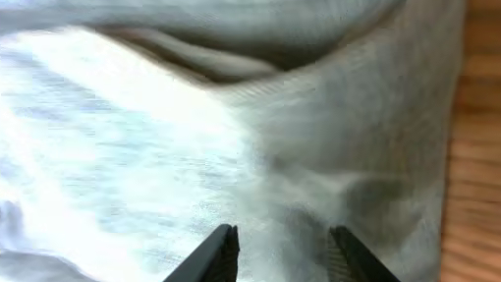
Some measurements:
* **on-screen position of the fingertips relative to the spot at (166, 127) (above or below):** below
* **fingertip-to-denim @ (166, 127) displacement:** 1.9 inches left, 0.6 inches up, 2.0 inches forward
